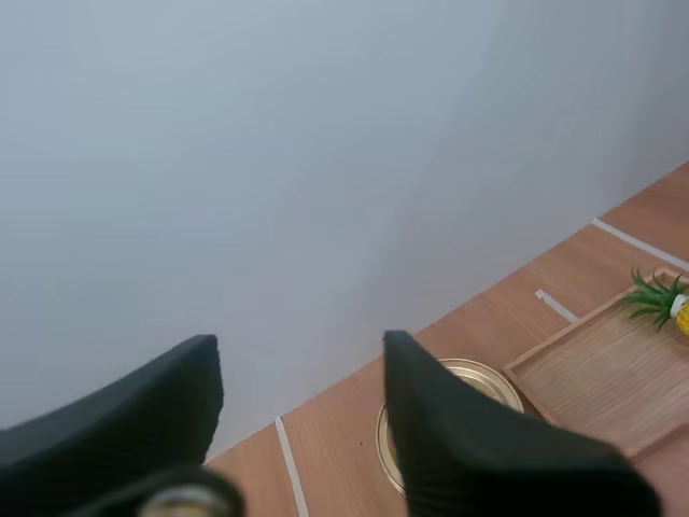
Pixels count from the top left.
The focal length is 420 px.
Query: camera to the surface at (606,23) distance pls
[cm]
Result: 52.1cm
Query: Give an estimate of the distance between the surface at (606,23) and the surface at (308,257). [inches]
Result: 18.8in
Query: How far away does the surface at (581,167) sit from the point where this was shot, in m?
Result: 0.626m
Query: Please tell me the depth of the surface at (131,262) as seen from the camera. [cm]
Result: 45.1cm
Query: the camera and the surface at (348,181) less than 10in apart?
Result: no
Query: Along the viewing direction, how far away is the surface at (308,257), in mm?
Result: 533mm
